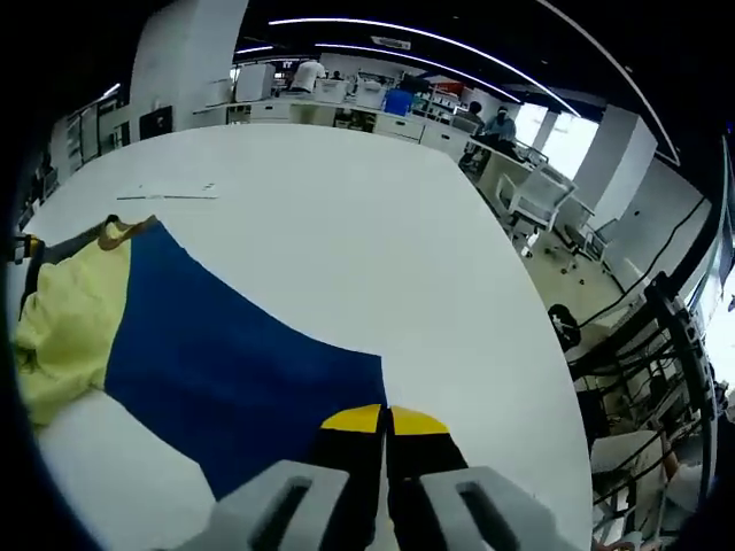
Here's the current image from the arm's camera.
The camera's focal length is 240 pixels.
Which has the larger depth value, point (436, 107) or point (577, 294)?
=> point (436, 107)
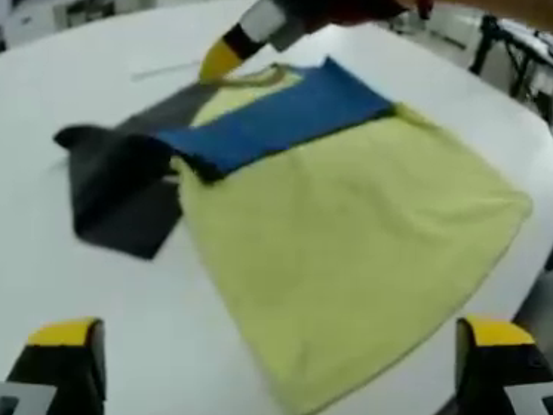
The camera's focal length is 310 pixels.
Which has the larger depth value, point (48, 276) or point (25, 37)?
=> point (25, 37)
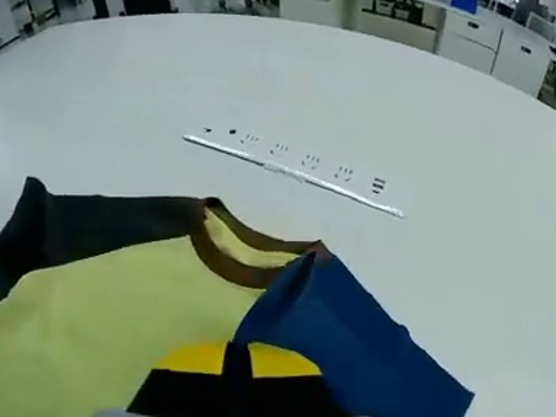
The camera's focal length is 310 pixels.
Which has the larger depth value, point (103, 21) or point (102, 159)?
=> point (103, 21)
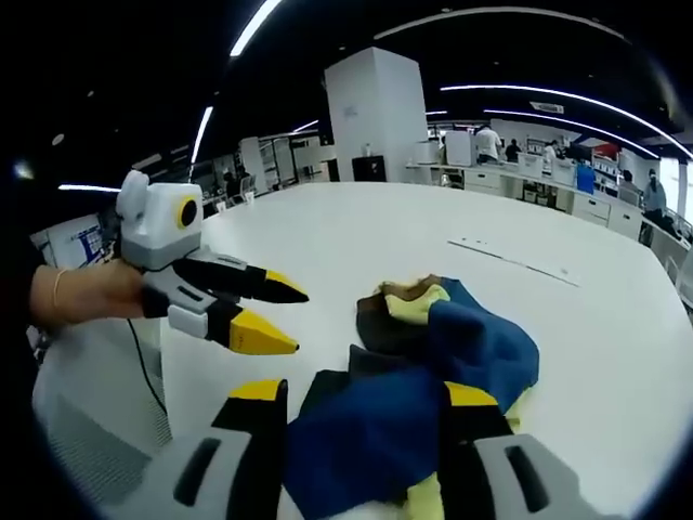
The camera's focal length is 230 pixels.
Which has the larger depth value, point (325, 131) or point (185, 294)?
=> point (325, 131)
